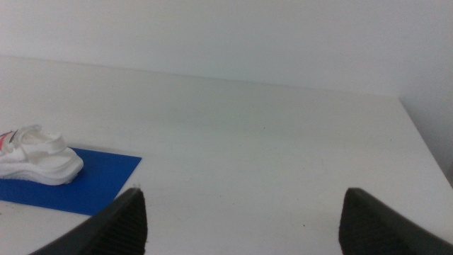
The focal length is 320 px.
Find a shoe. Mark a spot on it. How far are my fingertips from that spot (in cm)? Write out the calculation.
Where the fingertips would meet: at (244, 212), depth ≈ 11.9 cm
Shoe: at (38, 159), depth ≈ 35.0 cm
Ahead = object depth - fingertip depth = 35.0 - 11.9 = 23.1 cm
Right of the fingertips ≈ -21.1 cm
Down from the fingertips ≈ 0.4 cm
Distance = √(ahead² + right² + down²) = √(23.1² + (-21.1)² + 0.4²) = 31.3 cm
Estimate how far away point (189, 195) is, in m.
0.359
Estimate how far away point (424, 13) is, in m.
0.536
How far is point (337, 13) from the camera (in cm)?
55.5
